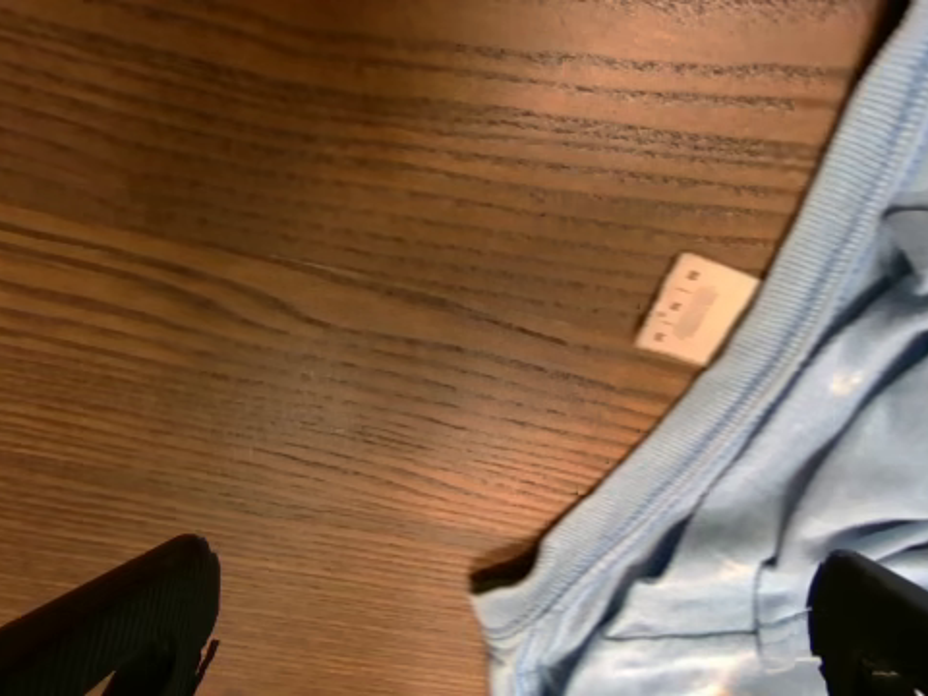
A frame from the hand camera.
Which way must you shift to be aligned with the blue fabric near (899, 428): left or right? Tell me briefly. -> Relative to my fingers, the blue fabric near (899, 428) is on my right.
